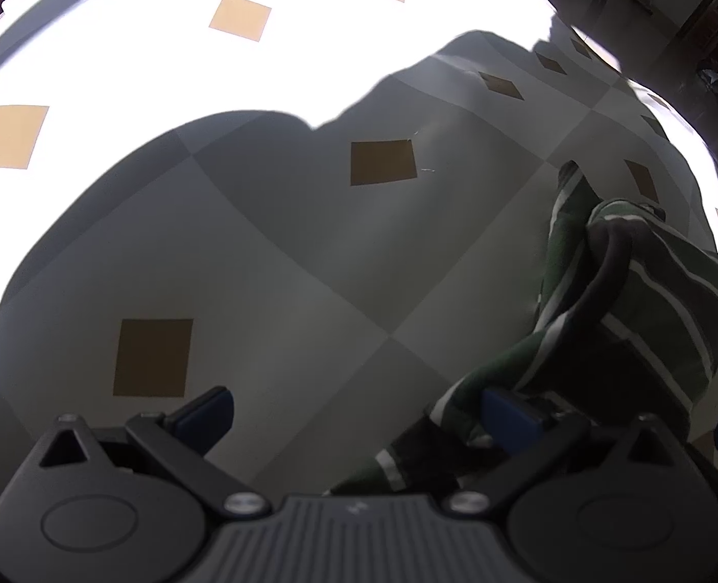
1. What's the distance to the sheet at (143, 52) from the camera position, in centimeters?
19.4 centimeters
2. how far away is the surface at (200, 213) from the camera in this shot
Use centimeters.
21.2 centimeters
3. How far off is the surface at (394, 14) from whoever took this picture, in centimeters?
31.1 centimeters
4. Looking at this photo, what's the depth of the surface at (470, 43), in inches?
13.9 inches
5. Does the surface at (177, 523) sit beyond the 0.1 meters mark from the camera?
no
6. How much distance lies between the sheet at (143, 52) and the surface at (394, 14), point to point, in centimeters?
24.6 centimeters
